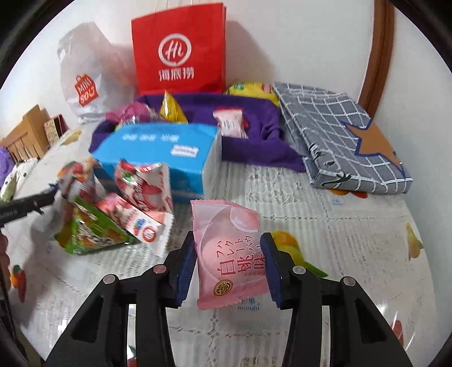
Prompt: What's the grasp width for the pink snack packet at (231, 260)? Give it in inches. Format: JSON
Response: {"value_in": 1.4}

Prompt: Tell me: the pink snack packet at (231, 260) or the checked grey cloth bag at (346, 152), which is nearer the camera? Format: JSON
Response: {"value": "pink snack packet"}

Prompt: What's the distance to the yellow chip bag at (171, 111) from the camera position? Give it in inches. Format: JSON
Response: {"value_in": 11.5}

